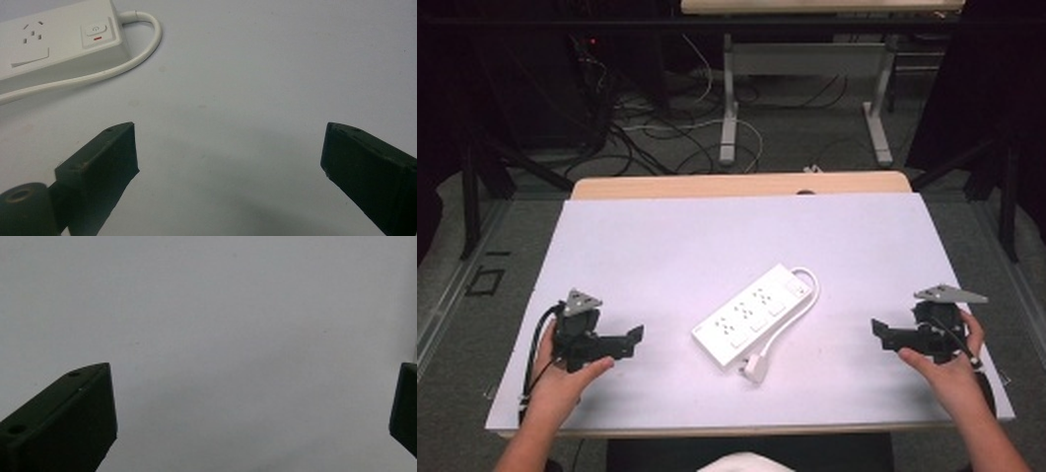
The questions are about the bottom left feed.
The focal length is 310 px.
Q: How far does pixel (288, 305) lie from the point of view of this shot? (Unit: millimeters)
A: 190
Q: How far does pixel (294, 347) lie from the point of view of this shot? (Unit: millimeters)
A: 173
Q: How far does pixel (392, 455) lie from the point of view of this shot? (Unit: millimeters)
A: 140
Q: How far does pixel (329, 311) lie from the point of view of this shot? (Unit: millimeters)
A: 188
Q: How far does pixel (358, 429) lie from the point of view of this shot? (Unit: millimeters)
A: 147
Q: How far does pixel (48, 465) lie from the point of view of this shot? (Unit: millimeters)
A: 66
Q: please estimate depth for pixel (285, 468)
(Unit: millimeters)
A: 136
